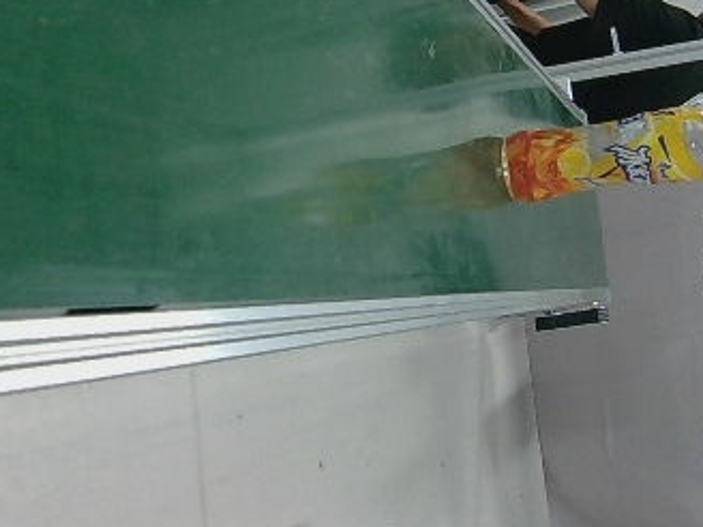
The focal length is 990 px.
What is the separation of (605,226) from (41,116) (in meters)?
1.558

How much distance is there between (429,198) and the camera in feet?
2.154

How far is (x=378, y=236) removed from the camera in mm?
548

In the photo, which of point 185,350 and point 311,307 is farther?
point 311,307

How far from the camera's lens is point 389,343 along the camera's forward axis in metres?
1.124

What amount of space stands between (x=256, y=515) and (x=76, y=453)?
0.225 m

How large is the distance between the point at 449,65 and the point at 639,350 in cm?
110.0

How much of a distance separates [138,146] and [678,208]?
1.514m

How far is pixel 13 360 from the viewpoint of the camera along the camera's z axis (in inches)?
10.62

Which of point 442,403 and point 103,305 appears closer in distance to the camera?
point 103,305

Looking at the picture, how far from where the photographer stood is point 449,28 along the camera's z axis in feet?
2.510

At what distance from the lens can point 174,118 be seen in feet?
1.160

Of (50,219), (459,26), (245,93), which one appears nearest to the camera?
(50,219)

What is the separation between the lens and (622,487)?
172.8cm

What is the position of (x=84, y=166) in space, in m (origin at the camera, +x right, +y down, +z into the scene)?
(-0.078, -0.029, 0.303)

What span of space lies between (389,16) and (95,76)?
0.332m

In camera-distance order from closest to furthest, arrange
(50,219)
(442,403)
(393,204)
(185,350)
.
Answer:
(50,219)
(185,350)
(393,204)
(442,403)

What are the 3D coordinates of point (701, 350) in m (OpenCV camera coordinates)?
(0.605, 0.153, 1.676)

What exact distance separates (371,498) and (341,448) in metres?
0.084

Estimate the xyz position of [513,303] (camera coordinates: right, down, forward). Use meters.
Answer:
(0.143, 0.035, 0.871)

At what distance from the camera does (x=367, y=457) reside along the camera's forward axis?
3.390 ft

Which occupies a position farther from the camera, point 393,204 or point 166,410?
point 166,410

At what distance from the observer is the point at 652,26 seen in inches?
71.76
